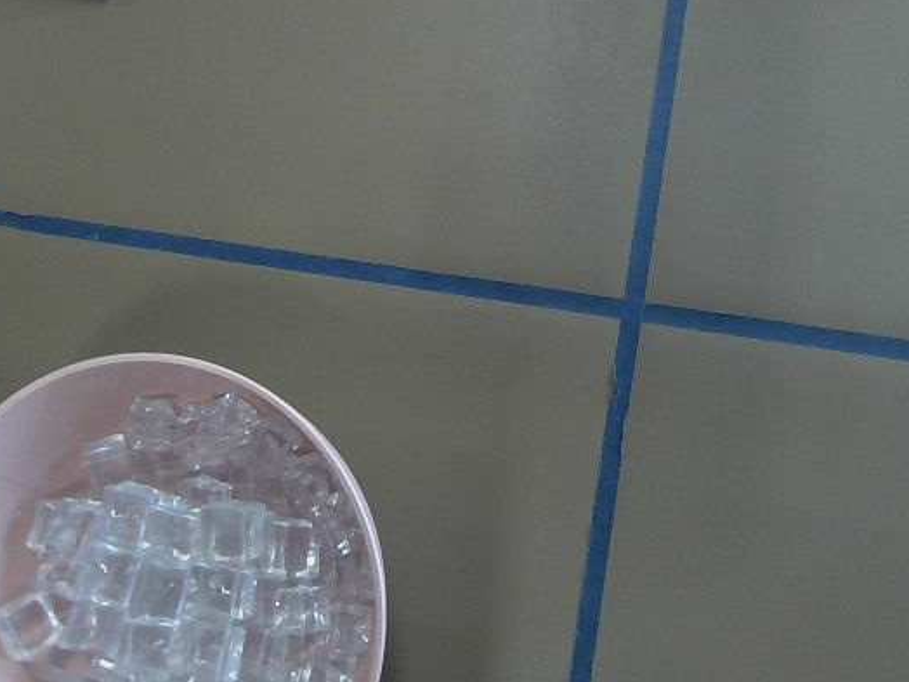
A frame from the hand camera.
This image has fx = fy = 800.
the ice near (25,625) width	2.7 cm
